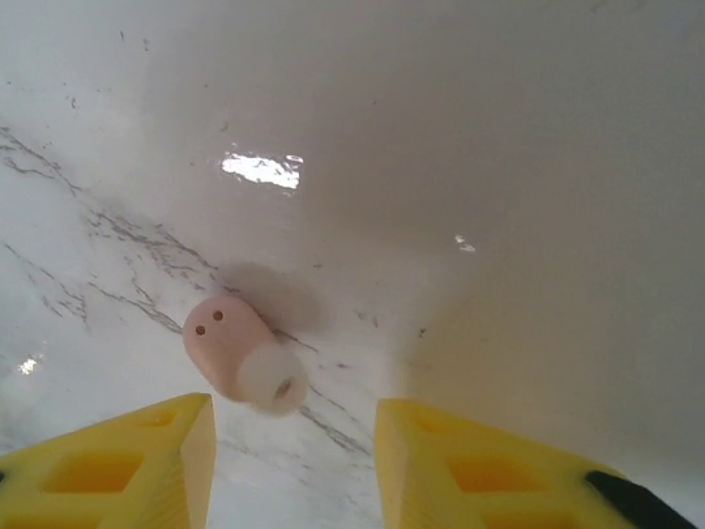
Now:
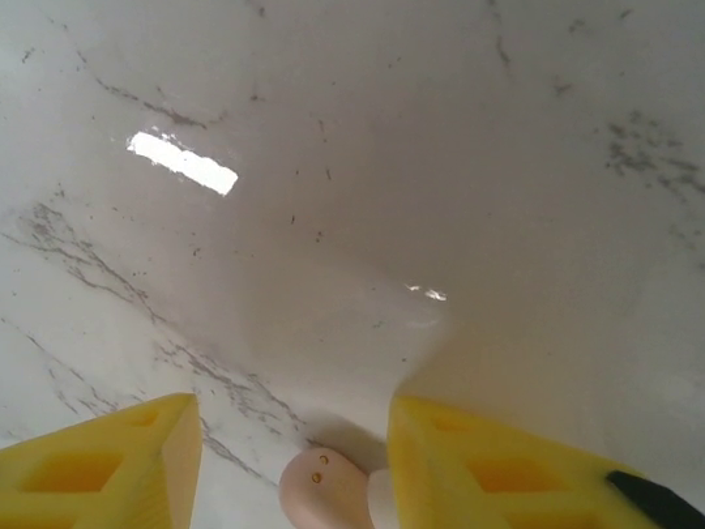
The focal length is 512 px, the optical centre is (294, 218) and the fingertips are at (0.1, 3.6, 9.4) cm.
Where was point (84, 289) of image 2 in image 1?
[19, 177]
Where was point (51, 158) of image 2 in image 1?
out of view
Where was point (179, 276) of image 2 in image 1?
[72, 135]
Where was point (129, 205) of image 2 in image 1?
[17, 74]
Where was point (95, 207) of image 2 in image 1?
out of view
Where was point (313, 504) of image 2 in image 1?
[212, 345]
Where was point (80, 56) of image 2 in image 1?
out of view
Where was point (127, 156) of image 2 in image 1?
out of view
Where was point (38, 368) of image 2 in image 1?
[21, 276]
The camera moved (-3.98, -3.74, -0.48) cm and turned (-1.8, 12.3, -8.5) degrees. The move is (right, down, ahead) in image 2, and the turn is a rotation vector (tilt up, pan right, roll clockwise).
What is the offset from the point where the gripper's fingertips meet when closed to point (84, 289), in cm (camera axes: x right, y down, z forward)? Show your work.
In image 1: (19, 177)
Lens distortion: small
Without the rotation = (19, 177) rotated by (1.8, -12.3, 8.5) degrees = (-133, 97)
Disparity in x = -133 - 84 = -217 px
Pixels from centre = -133 - 294 = -427 px
Depth = (focal length × move right - pixels from centre × move ahead) / disparity = (512 × (-3.98) - (-427) × (-0.48)) / (-217) = (-2037.76 - 204.96) / (-217) = -2242.72 / (-217) = 10.3 cm
Right of the camera = (x - centre x) × depth / focal length = (84 - 294) × 10.3 / 512 = -4.2 cm
Down from the camera = (y - centre y) × depth / focal length = (289 - 218) × 10.3 / 512 = 1.4 cm
Offset = (right, down, depth) - fingertips = (-4.2, 1.4, 10.3) - (0.1, 3.6, 9.4) = (-4.3, -2.2, 0.9) cm
Between the fingers? no
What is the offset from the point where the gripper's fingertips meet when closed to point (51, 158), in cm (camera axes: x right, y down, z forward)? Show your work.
In image 1: out of view, so can't triangulate
Estimated depth ≈ 8.9 cm
Right of the camera = (x - centre x) × depth / focal length = (51 - 294) × 8.9 / 512 = -4.2 cm
Down from the camera = (y - centre y) × depth / focal length = (158 - 218) × 8.9 / 512 = -1.0 cm
Offset = (right, down, depth) - fingertips = (-4.2, -1.0, 8.9) - (0.1, 3.6, 9.4) = (-4.3, -4.6, -0.5) cm
Between the fingers? no
